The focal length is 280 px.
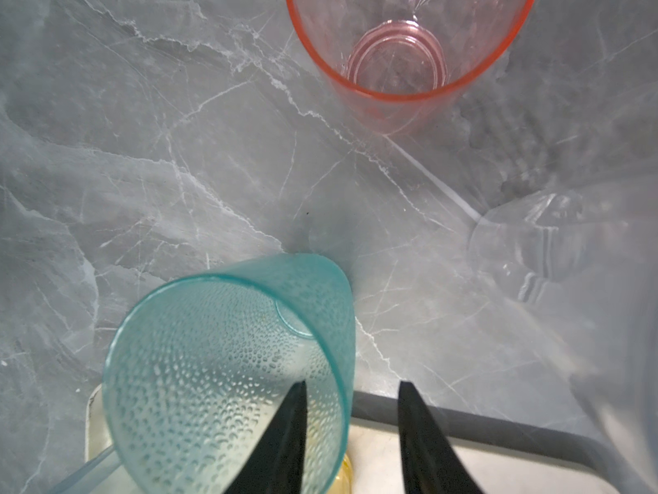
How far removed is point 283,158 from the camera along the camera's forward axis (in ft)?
0.632

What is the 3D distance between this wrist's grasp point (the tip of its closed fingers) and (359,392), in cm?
11.8

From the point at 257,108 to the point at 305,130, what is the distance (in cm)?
3.7

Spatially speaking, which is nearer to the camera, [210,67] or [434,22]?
[434,22]

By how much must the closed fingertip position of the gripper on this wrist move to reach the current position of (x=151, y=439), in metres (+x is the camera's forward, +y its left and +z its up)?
(0.005, 0.066, -0.013)

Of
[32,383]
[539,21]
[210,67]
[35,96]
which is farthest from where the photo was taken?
[32,383]

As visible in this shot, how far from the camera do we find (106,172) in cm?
21.9

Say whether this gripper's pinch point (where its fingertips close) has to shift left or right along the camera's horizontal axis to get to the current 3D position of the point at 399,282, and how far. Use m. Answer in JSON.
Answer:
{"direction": "right", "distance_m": 0.043}

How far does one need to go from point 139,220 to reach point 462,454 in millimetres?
281

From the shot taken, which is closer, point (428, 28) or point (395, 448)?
point (428, 28)

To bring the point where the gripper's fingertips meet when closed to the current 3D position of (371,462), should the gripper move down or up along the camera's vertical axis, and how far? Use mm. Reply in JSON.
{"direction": "down", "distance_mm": 97}

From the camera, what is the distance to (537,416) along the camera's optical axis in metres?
0.180

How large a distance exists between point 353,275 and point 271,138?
4.15 inches

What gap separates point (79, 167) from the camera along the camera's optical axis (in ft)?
0.729

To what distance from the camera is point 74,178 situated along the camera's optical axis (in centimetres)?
22.4

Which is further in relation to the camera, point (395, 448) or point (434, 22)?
point (395, 448)

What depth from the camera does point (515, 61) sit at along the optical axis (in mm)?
159

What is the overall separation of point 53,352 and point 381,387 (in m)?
0.265

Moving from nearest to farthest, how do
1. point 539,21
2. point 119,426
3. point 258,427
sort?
1. point 119,426
2. point 258,427
3. point 539,21

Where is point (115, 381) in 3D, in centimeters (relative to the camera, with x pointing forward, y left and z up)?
(9.4, 6.7, -4.0)

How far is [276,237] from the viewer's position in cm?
20.0

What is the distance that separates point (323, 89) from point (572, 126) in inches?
6.23

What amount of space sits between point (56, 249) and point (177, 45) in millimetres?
174

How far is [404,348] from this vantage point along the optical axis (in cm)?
19.2

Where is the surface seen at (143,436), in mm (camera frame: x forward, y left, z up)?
(99, 61, -59)

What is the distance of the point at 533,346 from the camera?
17.6cm

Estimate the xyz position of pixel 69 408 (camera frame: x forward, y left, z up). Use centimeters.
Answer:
(24.8, 21.2, -12.3)
